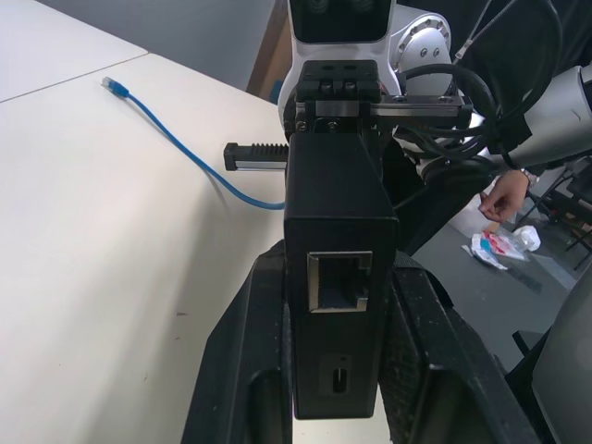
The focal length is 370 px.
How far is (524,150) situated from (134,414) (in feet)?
1.035

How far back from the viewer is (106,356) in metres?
0.185

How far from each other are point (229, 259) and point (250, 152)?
11.2 centimetres

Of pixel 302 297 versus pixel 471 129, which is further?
pixel 471 129

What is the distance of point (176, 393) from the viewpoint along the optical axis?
0.606 ft

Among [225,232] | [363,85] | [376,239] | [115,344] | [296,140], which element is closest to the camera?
[376,239]

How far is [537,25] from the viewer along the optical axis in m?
0.225

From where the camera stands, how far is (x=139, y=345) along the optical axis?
0.646 feet

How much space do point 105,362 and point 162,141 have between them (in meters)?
0.250

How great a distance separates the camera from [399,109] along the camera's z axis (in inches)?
5.91

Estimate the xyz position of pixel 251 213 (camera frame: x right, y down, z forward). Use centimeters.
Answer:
(-4.2, -1.0, 34.1)

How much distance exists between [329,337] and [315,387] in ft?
0.048

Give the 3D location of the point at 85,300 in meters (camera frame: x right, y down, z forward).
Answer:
(-0.119, 0.043, 0.204)

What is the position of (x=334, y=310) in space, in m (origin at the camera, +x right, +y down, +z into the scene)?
(0.008, 0.017, 0.072)

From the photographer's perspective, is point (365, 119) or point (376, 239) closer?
point (376, 239)

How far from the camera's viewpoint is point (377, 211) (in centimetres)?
6.6

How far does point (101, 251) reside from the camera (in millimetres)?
237

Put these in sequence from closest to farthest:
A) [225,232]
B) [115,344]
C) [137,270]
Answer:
[115,344], [137,270], [225,232]

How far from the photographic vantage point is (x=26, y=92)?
347mm

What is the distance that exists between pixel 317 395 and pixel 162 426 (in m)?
0.125

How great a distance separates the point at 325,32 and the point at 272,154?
6.3cm

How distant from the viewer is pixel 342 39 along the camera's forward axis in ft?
0.524
